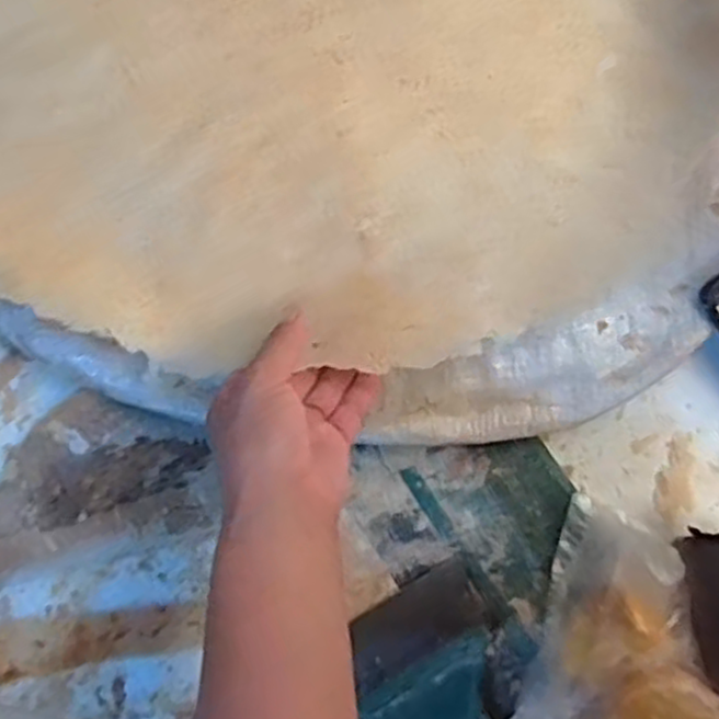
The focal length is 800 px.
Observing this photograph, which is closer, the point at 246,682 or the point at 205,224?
the point at 246,682

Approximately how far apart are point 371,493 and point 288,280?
144mm

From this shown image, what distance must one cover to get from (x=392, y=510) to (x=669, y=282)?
0.22m

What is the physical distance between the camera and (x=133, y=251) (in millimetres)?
482

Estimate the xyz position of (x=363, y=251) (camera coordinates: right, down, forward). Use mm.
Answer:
(3, -69, 481)

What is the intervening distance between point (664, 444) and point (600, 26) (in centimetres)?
26.6

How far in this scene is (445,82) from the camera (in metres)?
0.48

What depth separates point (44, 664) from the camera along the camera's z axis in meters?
0.53

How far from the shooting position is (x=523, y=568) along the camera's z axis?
51.1cm

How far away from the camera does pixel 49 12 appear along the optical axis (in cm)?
49.1

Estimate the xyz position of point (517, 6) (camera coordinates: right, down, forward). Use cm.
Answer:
(10.1, -22.8, 48.4)

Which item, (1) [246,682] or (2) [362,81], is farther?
(2) [362,81]

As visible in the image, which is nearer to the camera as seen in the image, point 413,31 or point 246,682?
point 246,682

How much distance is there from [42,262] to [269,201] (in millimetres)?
138

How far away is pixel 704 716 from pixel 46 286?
0.43 metres

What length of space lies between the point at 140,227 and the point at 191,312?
2.43 inches

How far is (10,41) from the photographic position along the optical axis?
0.49 metres

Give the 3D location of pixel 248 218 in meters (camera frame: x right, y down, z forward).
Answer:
(-0.068, -0.090, 0.488)

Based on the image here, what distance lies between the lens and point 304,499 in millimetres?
372

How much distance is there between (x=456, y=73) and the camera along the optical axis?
48.4 cm

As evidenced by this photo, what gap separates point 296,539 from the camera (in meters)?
0.36
